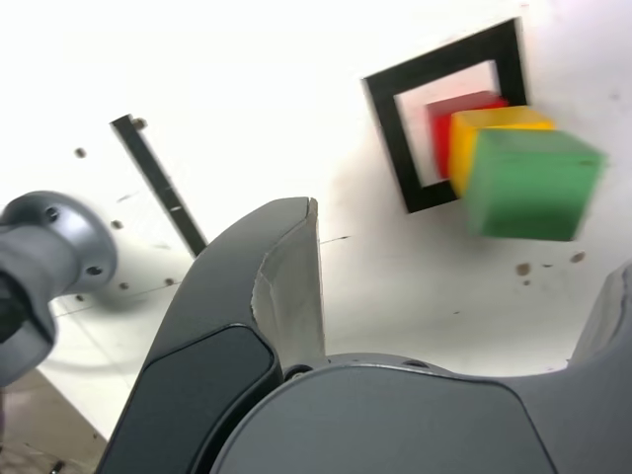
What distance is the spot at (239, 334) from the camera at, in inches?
Approx. 2.8 inches.

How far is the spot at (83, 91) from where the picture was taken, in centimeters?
Approx. 28.7 centimeters.

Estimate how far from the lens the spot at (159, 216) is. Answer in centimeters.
Approx. 33.3 centimeters.

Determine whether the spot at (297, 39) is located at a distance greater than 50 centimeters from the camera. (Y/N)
N.

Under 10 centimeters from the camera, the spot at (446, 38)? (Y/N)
N.

